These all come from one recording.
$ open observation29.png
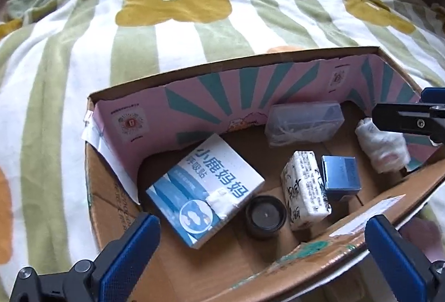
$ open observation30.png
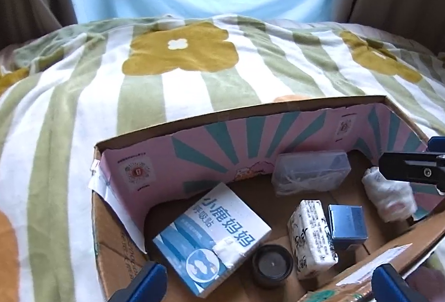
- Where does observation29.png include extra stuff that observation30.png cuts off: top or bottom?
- bottom
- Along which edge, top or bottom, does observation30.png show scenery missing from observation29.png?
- top
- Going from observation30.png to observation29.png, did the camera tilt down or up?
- down
